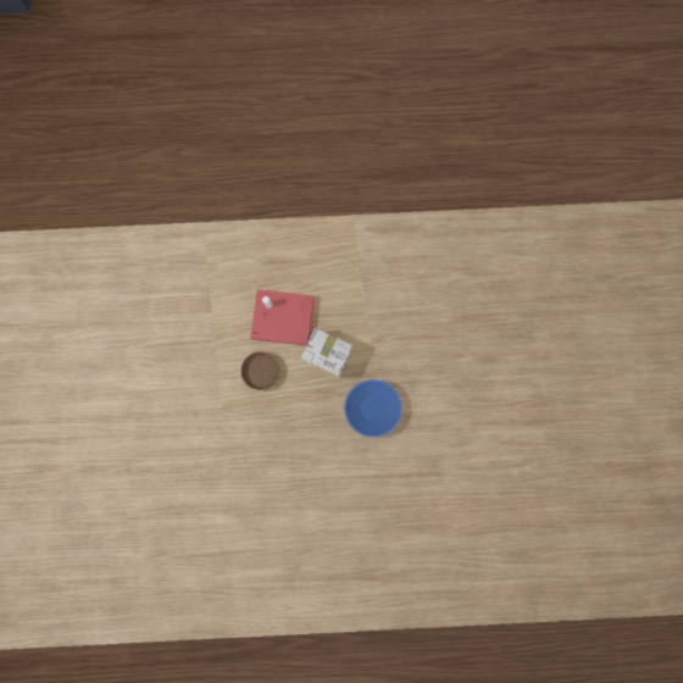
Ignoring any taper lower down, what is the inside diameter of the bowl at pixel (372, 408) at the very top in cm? 10 centimetres
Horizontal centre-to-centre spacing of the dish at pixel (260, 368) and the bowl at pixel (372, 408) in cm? 24 centimetres
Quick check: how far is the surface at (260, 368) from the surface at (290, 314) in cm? 13 centimetres
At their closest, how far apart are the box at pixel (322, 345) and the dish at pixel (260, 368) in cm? 5 centimetres
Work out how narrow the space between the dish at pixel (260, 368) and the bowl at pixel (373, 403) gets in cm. 14 centimetres
